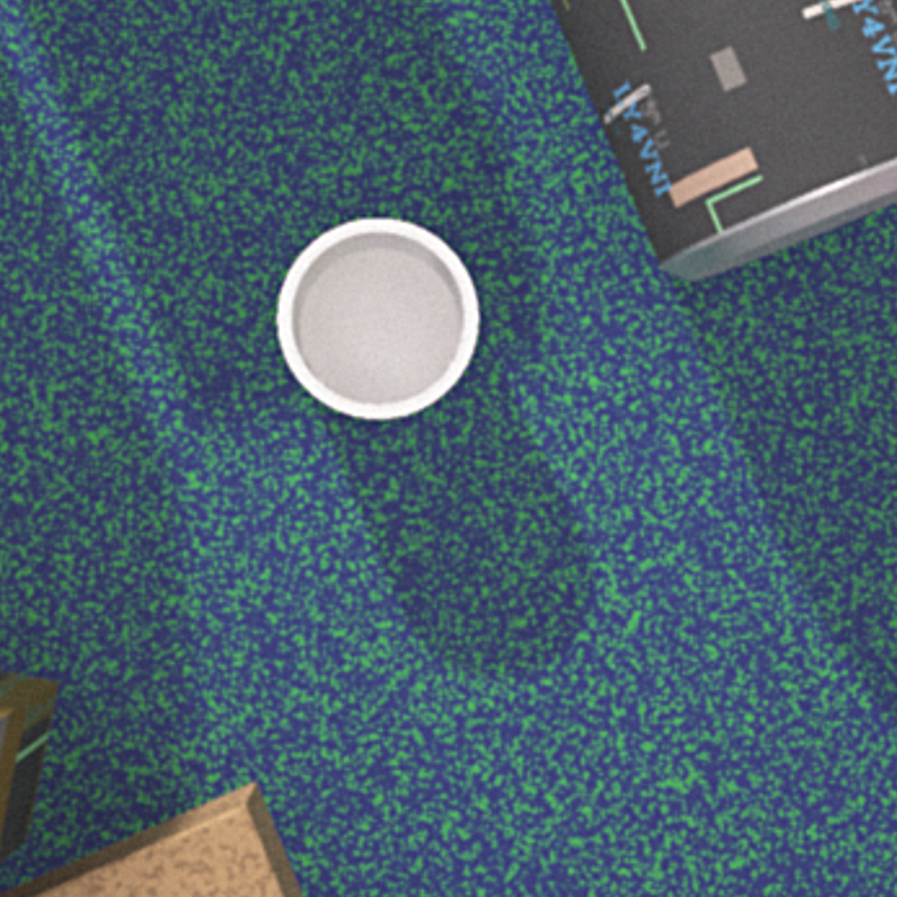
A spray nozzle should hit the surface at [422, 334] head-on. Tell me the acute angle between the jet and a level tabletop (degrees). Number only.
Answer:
90
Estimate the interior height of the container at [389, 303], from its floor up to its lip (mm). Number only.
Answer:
22
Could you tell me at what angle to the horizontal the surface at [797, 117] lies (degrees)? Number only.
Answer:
13
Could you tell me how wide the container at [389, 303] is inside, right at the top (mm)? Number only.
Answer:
35
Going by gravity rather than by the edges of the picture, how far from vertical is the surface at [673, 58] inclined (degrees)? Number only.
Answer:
49
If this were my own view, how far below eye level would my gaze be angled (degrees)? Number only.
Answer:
88
